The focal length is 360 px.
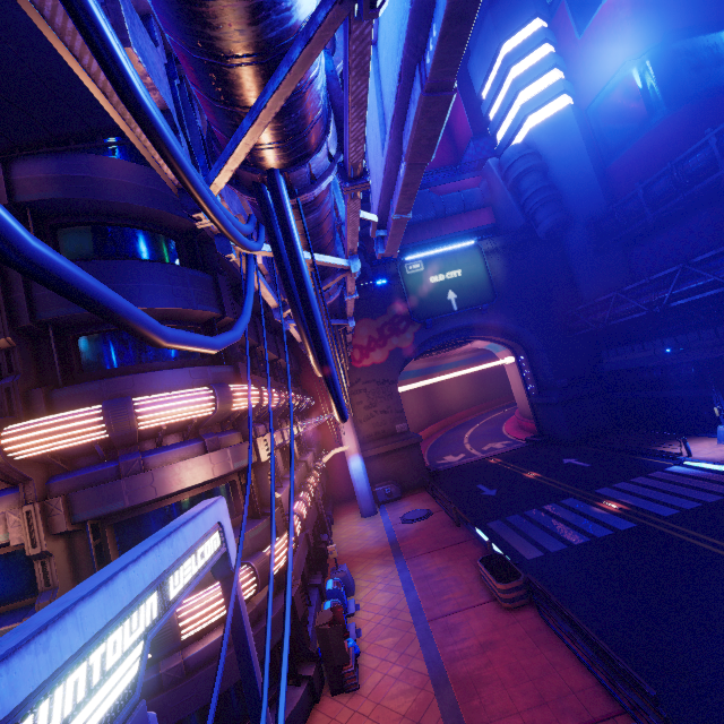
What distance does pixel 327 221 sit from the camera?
6.17m

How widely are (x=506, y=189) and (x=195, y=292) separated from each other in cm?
3046

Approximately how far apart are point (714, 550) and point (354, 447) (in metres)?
18.9

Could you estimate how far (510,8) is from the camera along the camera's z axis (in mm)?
32781

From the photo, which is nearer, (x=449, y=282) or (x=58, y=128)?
(x=58, y=128)

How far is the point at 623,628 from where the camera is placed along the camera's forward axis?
10305mm

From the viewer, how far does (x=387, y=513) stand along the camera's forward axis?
25016mm

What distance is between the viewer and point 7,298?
830 centimetres

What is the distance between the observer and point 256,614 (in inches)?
383

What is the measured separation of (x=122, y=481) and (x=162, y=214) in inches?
292

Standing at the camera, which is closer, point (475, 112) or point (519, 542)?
point (519, 542)

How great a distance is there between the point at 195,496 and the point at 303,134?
9.21 m

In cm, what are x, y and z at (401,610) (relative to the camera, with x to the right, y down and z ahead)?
(147, 936, 1364)

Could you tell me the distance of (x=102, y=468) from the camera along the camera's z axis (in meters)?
8.38

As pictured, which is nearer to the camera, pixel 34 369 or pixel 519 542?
pixel 34 369

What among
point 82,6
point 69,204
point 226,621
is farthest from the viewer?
point 69,204

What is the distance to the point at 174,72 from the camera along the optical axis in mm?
4598

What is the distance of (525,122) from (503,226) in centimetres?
1001

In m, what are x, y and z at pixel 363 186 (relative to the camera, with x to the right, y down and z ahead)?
(0.02, -2.28, 4.69)

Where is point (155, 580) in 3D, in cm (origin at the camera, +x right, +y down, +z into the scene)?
(-177, 188, 311)

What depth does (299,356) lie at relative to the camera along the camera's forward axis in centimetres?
3238

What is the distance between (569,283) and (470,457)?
18388 millimetres

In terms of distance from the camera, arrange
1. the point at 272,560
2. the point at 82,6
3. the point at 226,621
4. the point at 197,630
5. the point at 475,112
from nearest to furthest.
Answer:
1. the point at 82,6
2. the point at 226,621
3. the point at 272,560
4. the point at 197,630
5. the point at 475,112
